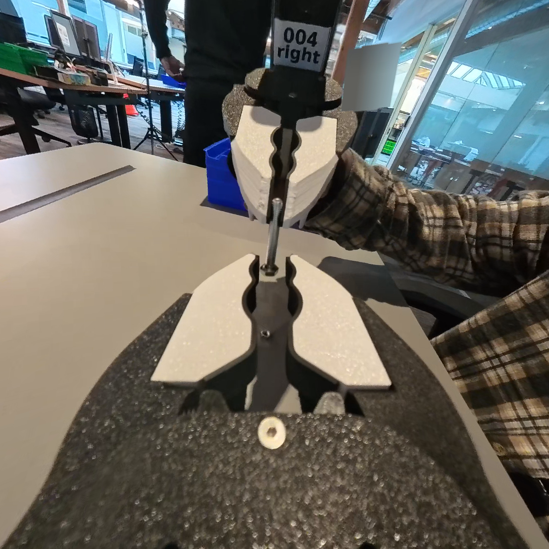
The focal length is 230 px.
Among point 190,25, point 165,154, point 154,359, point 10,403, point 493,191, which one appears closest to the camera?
point 154,359

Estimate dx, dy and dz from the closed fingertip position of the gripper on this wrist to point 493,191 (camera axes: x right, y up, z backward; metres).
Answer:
(2.065, 0.772, -2.025)

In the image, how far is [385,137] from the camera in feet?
14.102

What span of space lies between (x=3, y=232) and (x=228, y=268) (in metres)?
0.367

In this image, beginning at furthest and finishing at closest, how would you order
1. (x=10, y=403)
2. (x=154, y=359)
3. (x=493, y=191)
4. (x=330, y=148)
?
(x=493, y=191) → (x=10, y=403) → (x=330, y=148) → (x=154, y=359)

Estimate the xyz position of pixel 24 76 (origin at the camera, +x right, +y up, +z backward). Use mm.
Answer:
(-1613, 1281, -1488)

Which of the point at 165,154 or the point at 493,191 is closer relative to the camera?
the point at 493,191

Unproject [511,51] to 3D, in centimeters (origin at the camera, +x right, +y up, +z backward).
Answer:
(247.8, 233.2, -240.9)

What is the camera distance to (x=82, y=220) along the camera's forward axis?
0.342m

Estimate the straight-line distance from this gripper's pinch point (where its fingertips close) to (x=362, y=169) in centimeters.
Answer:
17.9

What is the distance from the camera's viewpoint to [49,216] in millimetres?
332

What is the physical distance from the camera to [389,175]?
28.7 centimetres

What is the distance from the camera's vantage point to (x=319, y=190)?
0.127 m

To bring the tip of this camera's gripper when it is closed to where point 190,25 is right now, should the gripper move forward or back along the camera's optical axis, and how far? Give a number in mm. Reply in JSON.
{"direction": "forward", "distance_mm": 748}

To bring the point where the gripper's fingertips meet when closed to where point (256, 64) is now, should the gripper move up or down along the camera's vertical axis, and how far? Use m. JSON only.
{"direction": "up", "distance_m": 0.865}

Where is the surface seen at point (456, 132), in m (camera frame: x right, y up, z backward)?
(2.313, 1.798, -2.923)

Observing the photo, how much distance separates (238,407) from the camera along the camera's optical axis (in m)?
0.188

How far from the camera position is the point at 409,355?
0.072m

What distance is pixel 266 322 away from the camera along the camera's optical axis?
268 mm

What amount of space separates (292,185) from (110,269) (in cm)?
26.4

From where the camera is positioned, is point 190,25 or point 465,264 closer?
point 465,264

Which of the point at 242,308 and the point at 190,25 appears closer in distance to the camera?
the point at 242,308

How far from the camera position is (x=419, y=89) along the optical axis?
12.564ft

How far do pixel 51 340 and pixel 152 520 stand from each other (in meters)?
0.234

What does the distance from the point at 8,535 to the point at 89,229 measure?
318mm

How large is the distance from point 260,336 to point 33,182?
0.488 meters

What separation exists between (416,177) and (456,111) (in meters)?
0.839
